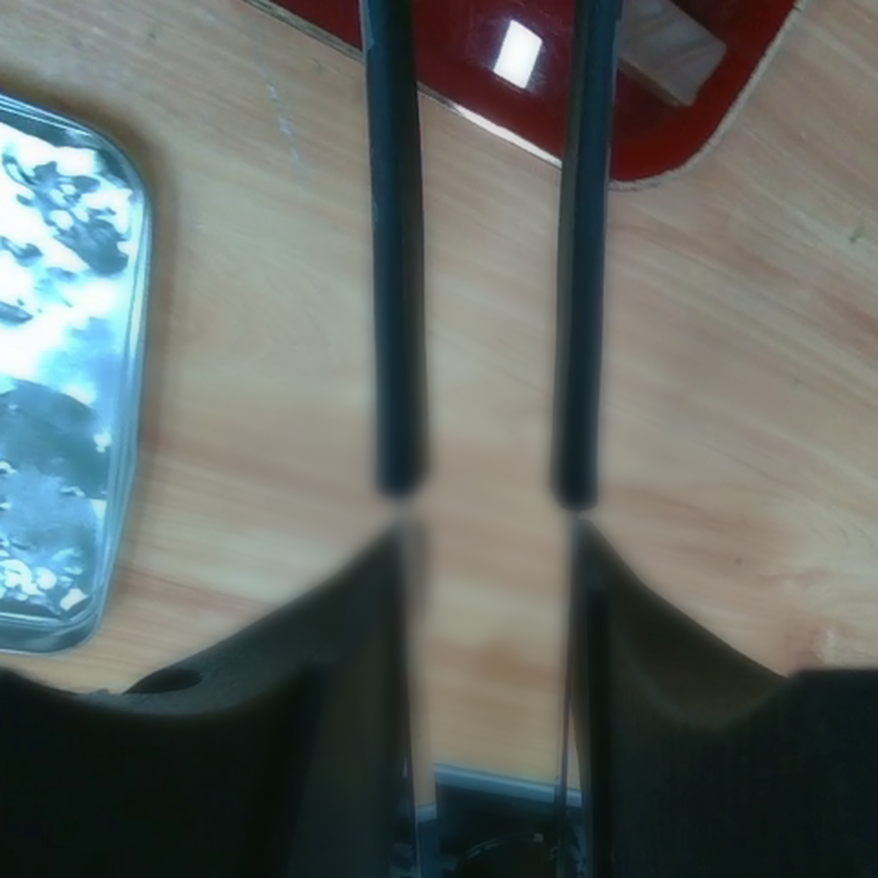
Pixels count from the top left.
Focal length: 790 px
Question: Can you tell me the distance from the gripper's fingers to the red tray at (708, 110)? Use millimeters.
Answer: 135 millimeters

